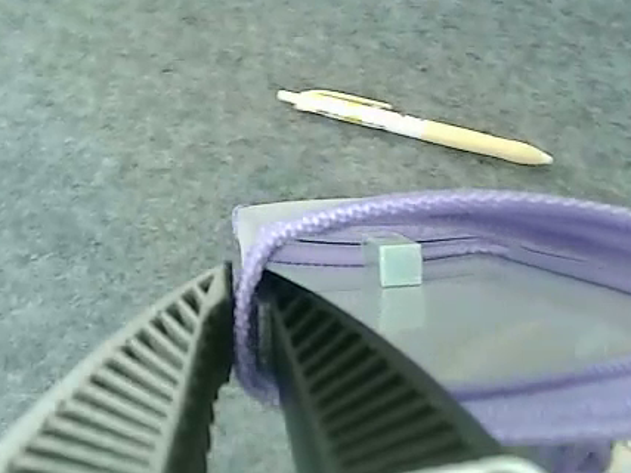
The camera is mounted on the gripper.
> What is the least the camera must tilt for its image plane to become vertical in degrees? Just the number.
68
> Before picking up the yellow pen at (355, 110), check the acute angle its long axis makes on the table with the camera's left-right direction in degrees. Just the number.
13
